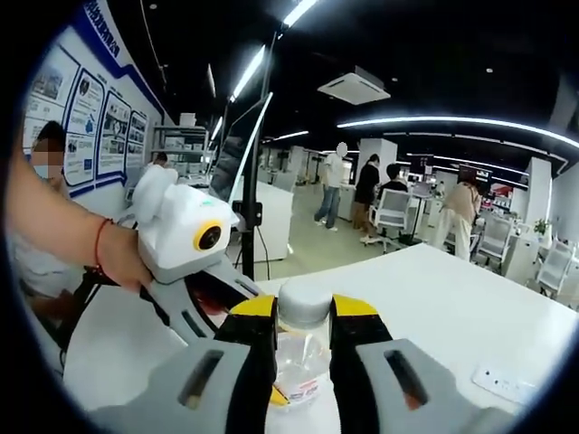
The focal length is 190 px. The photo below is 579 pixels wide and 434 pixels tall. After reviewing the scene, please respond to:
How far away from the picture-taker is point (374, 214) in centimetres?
268.2

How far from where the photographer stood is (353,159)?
5329 millimetres

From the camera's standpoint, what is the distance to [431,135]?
4.091 metres

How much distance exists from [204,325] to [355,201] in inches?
139.62

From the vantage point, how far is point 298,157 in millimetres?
5191

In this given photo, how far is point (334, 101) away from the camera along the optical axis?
379.7cm

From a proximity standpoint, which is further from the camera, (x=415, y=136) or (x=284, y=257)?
(x=415, y=136)

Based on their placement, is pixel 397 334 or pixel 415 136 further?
pixel 415 136

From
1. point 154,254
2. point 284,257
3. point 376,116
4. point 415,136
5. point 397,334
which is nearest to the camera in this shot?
point 154,254

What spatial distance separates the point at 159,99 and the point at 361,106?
4.661m

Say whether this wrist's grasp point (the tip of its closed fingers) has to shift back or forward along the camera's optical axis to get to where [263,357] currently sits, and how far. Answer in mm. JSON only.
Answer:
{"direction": "back", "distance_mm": 70}

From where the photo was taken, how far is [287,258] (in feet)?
7.137

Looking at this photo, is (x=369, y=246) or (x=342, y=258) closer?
(x=342, y=258)

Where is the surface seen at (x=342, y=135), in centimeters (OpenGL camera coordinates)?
(126.1, 223.8, -525.8)

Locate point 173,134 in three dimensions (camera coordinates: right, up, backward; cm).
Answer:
(-321.2, 193.7, -377.3)

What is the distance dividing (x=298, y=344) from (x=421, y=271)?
46.3cm

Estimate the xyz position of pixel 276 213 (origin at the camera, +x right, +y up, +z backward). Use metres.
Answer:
(-0.230, -0.032, -1.864)

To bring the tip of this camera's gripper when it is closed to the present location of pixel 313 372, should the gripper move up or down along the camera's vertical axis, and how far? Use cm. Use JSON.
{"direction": "down", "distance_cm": 16.0}

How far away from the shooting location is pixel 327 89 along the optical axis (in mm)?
2879

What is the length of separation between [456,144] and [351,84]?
4.102m

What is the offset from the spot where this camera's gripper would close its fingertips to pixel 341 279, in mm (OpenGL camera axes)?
(91, -115, -311)

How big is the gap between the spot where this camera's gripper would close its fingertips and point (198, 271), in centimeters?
10.5

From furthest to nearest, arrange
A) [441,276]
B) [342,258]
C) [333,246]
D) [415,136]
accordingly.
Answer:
[415,136] > [333,246] > [342,258] > [441,276]

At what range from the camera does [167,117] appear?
12.120ft

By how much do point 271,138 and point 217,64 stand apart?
2825mm

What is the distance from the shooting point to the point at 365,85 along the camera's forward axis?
96.89 inches

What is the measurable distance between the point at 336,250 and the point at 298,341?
2362 millimetres
